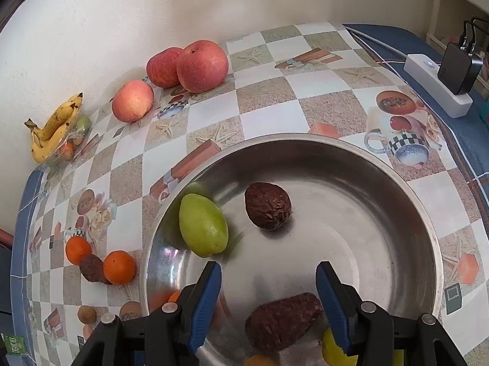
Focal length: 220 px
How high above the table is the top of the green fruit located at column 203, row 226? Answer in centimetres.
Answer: 3.1
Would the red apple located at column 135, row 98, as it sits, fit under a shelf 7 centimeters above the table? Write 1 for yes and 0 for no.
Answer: 1
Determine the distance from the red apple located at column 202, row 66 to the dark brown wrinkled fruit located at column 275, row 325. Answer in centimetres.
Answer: 28.9
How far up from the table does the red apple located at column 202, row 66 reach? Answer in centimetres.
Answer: 5.4
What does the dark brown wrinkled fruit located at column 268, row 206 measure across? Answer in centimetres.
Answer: 3.5
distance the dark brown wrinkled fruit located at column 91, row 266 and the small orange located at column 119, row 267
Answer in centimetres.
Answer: 5.2
